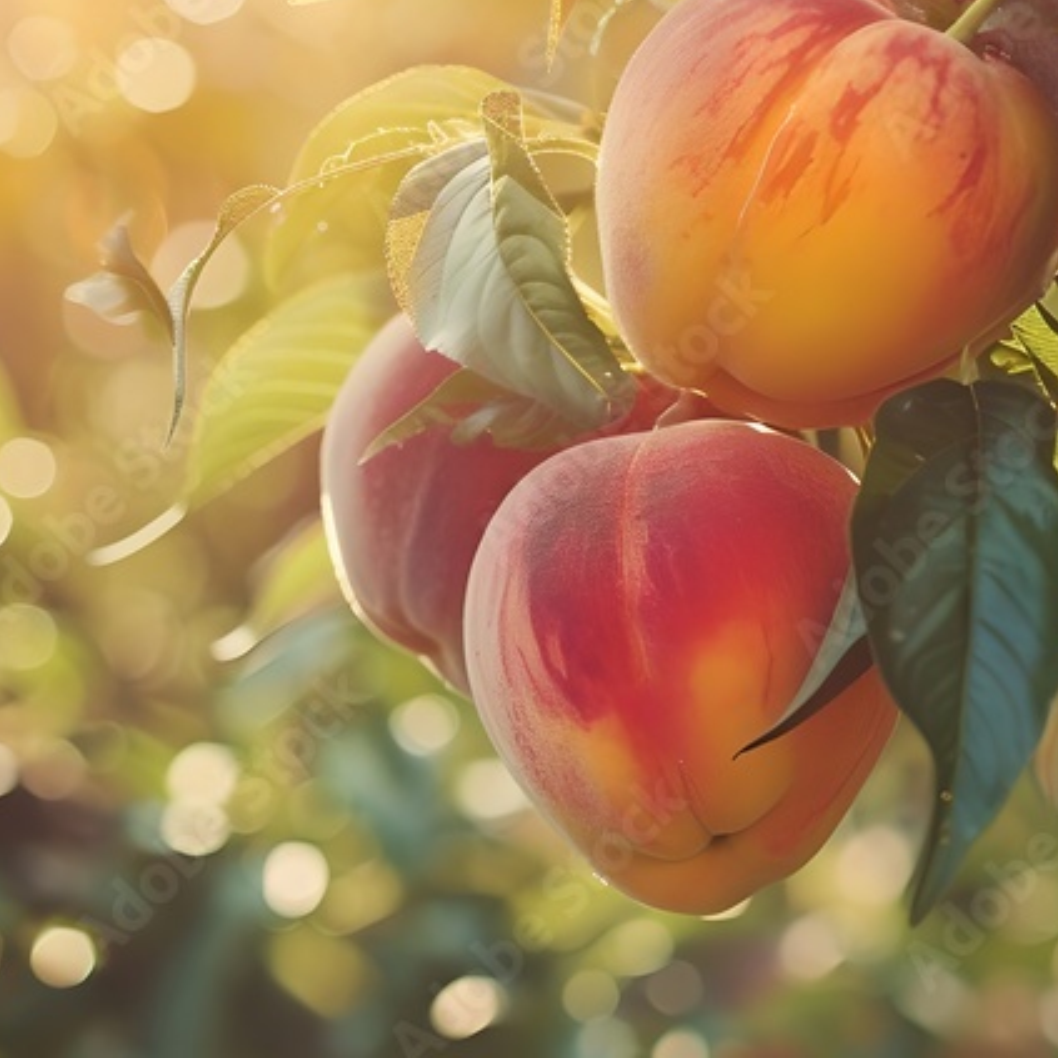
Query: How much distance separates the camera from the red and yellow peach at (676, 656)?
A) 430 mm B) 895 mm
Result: A
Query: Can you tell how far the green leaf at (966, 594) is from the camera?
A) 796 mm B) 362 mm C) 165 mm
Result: B
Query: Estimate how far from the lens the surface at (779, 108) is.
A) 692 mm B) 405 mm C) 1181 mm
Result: B
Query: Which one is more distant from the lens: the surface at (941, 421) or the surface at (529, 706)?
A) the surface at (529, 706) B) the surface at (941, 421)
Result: A
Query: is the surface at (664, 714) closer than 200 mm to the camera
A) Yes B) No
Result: B
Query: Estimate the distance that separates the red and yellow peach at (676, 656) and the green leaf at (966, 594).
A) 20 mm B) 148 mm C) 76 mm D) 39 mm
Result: C
